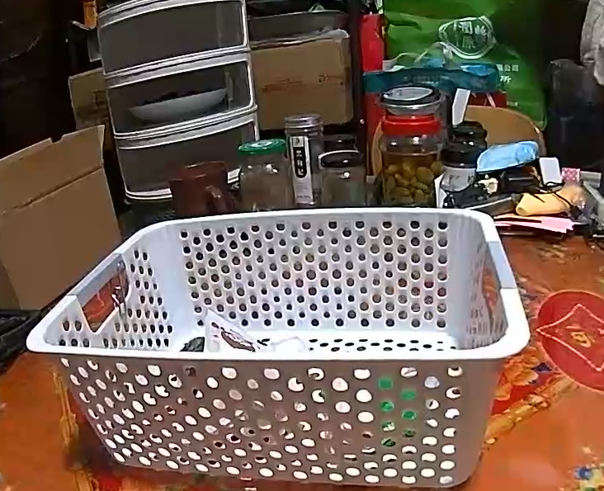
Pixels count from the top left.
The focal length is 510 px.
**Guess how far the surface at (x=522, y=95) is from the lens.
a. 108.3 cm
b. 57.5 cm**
a

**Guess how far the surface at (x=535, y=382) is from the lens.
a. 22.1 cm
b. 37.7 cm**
b

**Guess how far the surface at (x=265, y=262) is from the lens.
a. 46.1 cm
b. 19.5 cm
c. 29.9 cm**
a

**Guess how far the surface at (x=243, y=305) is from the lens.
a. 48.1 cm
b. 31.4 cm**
a

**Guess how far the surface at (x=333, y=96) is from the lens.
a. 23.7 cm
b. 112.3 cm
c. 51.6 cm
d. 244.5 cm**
b

